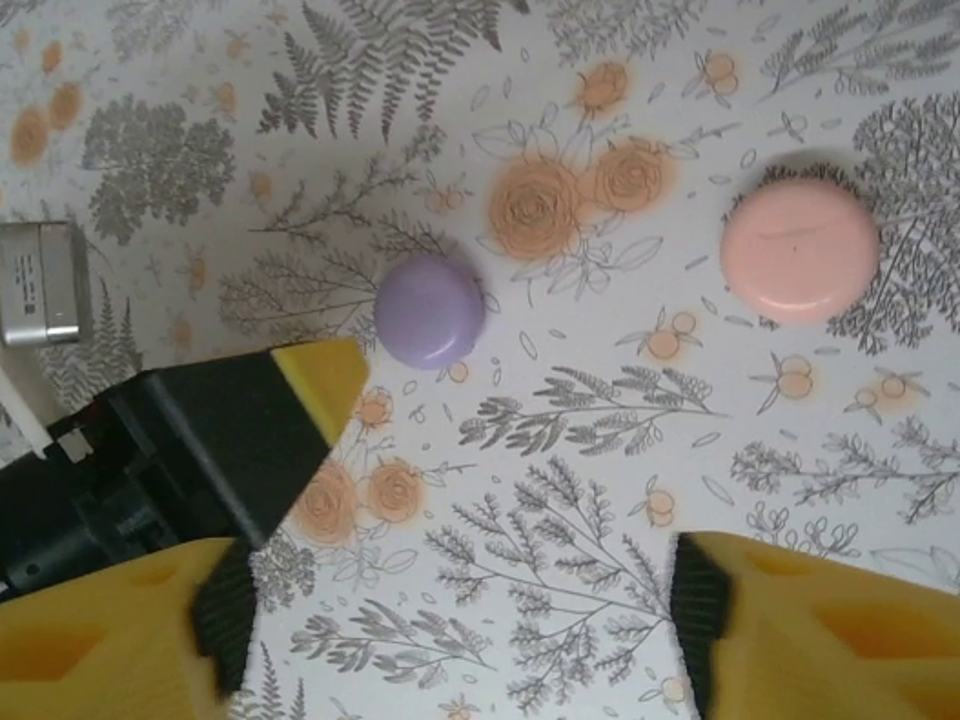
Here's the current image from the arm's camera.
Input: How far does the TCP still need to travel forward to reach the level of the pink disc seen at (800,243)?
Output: around 15.0 cm
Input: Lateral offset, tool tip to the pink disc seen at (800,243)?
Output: 11.5 cm right
